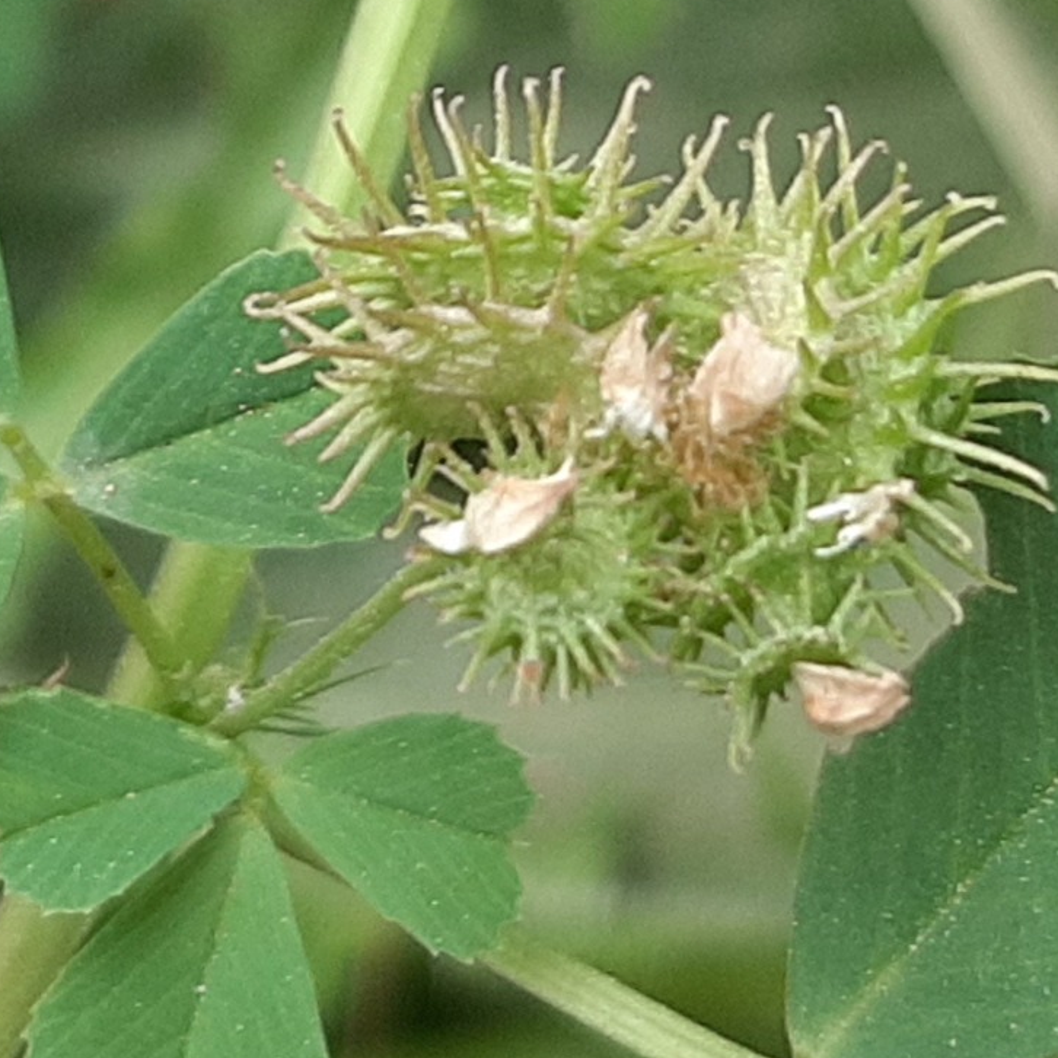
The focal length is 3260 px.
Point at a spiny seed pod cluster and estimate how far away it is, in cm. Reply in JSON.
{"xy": [663, 398], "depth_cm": 5.9}
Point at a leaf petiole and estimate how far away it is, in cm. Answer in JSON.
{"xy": [99, 561], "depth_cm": 6.7}
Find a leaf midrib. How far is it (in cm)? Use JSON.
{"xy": [1049, 792], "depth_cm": 6.7}
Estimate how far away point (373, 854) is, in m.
0.067
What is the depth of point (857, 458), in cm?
6.0
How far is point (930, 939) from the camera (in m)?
0.068
